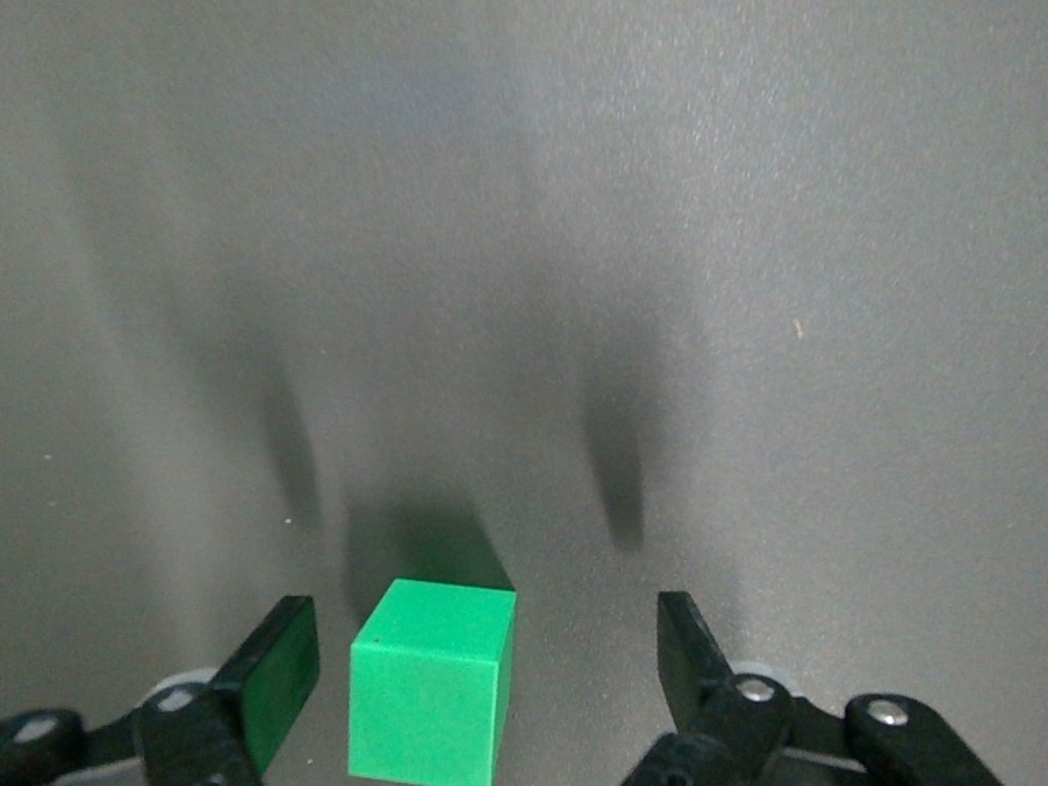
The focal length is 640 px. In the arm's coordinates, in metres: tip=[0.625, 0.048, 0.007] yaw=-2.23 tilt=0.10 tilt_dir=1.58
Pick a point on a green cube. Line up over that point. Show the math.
Green cube: at (431, 682)
Going straight down, the gripper lands at: (489, 640)
Error right in the image ≈ -0.011 m
Error up in the image ≈ 0.001 m
Image right, in the arm's axes = (cos(yaw), sin(yaw)) = (cos(-2.23), sin(-2.23)) = (-0.612, -0.790)
Image up, in the arm's axes = (-sin(yaw), cos(yaw)) = (0.790, -0.612)
Move = error right × image right + error up × image up = -0.011 × (-0.612, -0.790) + 0.001 × (0.790, -0.612) = (0.008, 0.008) m
Goal = tip + move = (0.625, 0.048) + (0.008, 0.008) = (0.633, 0.056) m
Distance to move = √(0.008² + 0.008²) = 0.011 m
Lined up to begin with (within 0.02 m)? 0.011 < 0.02, so yes
